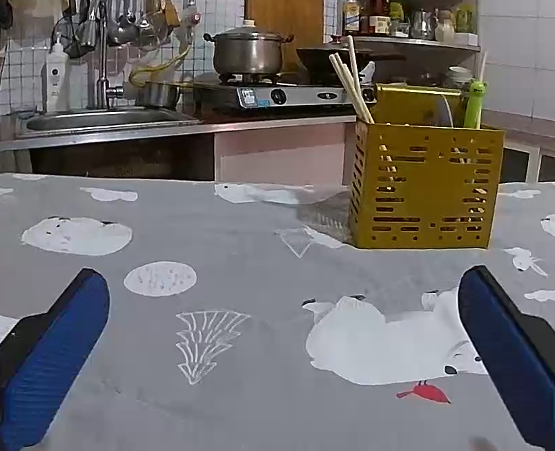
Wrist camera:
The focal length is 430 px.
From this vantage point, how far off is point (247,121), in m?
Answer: 1.215 meters.
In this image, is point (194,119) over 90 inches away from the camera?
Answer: No.
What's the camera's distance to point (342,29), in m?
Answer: 1.984 meters.
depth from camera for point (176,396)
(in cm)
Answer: 23.0 centimeters.
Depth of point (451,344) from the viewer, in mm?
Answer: 280 millimeters.
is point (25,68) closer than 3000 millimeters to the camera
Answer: Yes.
